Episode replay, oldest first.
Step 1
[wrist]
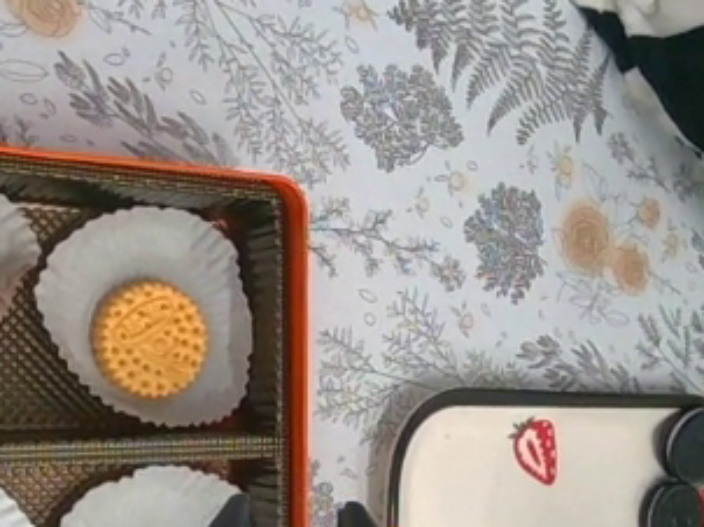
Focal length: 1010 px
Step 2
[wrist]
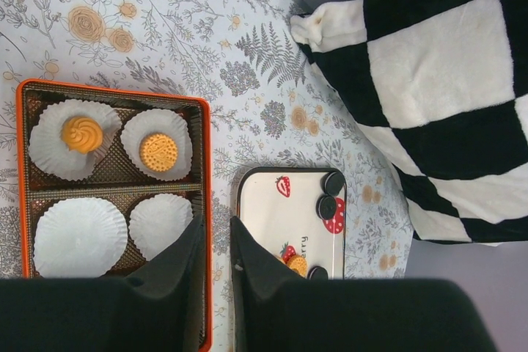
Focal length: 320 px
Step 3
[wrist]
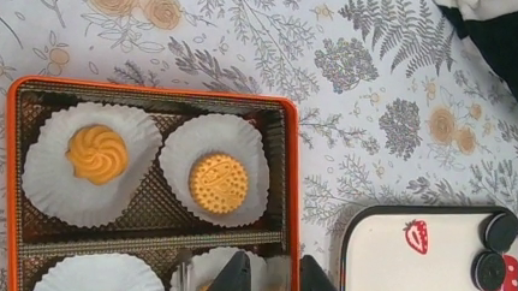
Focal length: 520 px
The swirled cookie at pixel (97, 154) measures 3.8 cm across.
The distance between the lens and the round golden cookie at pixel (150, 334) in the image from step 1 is 40.9 cm.
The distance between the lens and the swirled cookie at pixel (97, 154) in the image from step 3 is 36.2 cm.
